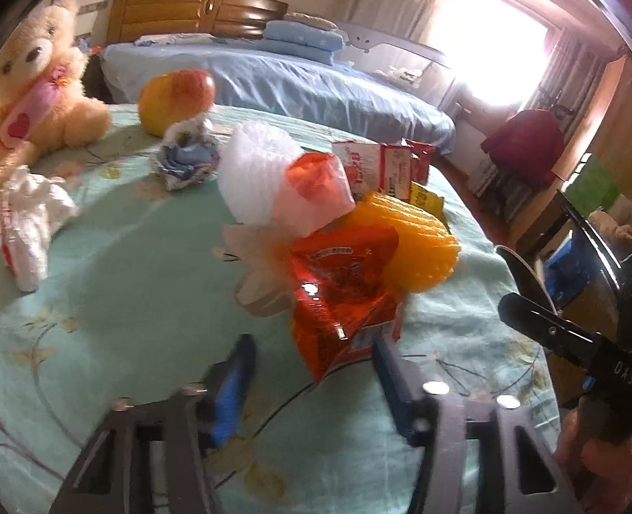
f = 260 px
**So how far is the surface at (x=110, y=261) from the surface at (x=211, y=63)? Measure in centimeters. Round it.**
around 50 centimeters

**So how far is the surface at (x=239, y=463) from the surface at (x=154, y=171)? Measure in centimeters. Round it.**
around 27 centimeters

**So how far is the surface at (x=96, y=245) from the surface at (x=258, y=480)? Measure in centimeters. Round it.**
around 20 centimeters

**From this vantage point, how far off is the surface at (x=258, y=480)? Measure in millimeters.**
around 92 millimeters

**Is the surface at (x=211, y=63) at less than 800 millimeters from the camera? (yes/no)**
yes

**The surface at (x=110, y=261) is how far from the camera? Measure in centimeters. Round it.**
around 15 centimeters

